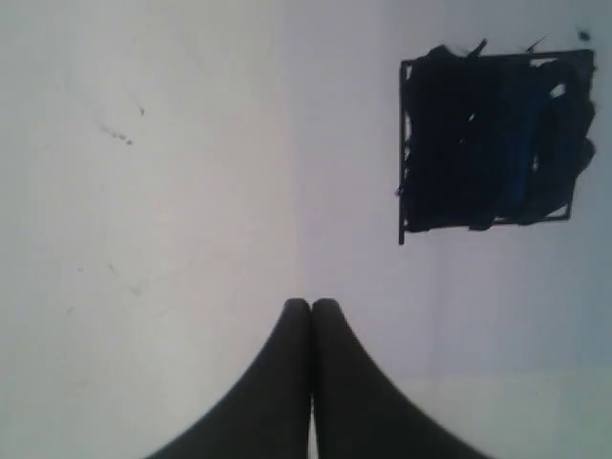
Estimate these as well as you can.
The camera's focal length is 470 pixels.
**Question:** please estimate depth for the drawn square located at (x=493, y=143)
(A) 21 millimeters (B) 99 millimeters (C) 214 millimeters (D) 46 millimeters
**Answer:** C

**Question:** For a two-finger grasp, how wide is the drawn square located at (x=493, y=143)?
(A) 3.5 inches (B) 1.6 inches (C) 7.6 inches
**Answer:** A

